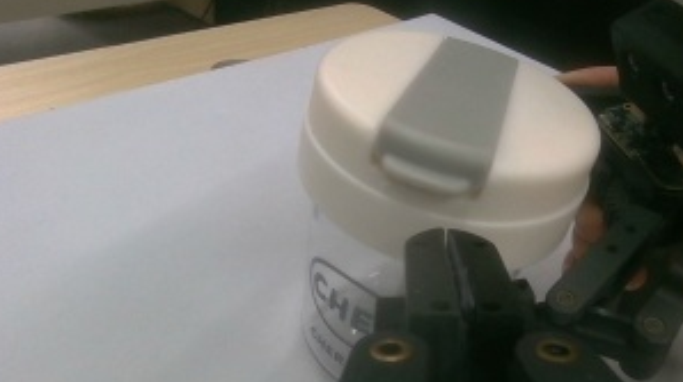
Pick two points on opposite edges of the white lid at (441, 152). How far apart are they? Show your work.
True size ≈ 7.3 cm
Endpoints: (305, 118), (585, 188)
Size in the image = √((585 − 305)² + (188 − 118)²) = 289 px
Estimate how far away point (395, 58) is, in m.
0.140
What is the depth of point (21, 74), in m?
0.340
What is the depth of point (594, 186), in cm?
16.6
